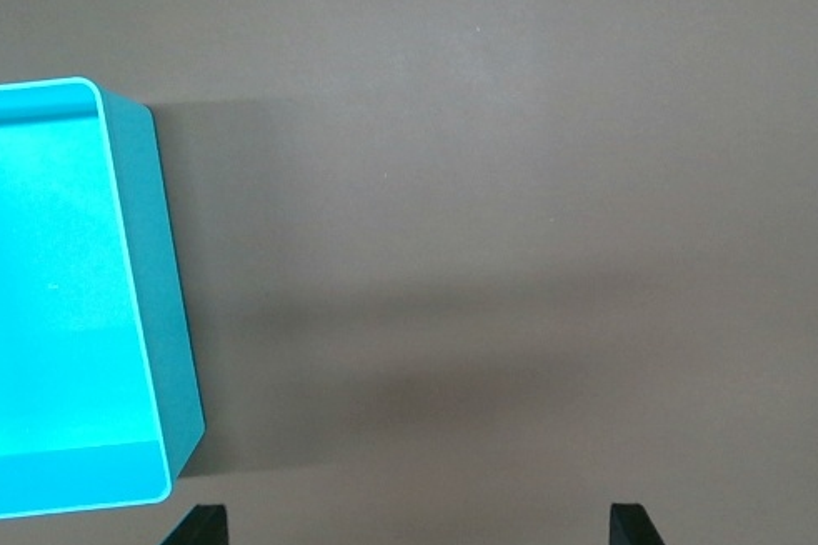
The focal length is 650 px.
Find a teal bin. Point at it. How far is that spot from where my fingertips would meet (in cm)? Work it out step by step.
Where the fingertips would meet: at (421, 514), depth ≈ 16.4 cm
Teal bin: at (157, 297), depth ≈ 51.2 cm
Ahead = object depth − fingertip depth = 51.2 − 16.4 = 34.8 cm
Right of the fingertips ≈ -23.2 cm
Down from the fingertips ≈ -4.1 cm
Distance = √(ahead² + right² + down²) = √(34.8² + (-23.2)² + (-4.1)²) = 42.0 cm
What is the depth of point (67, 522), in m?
0.61
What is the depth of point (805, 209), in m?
0.57
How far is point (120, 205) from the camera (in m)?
0.46
